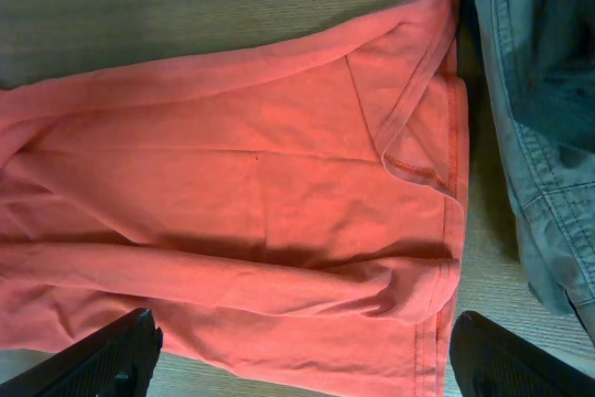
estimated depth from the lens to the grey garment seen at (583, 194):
19.6 cm.
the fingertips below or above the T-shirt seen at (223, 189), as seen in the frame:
Below.
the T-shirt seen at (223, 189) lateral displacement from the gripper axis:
Left: 7.2 cm.
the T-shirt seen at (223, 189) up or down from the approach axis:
Down.
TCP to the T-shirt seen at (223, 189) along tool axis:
21.4 cm.
